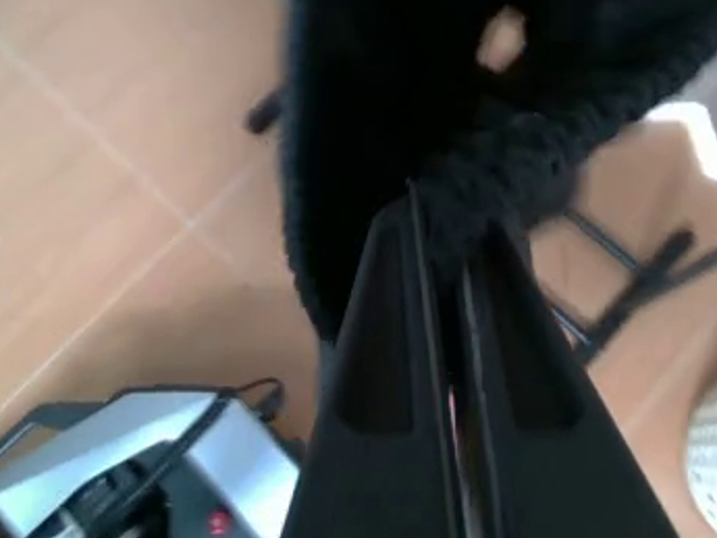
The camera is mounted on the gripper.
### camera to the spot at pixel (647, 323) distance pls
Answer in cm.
120.9 centimeters.

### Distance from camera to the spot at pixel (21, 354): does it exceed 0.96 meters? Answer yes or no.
Yes.

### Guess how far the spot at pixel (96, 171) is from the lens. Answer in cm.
134.8 centimeters.

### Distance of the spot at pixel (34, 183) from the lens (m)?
1.345 meters.

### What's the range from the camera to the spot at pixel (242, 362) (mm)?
1245 millimeters.

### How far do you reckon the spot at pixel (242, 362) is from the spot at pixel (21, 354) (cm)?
40.2 centimeters.

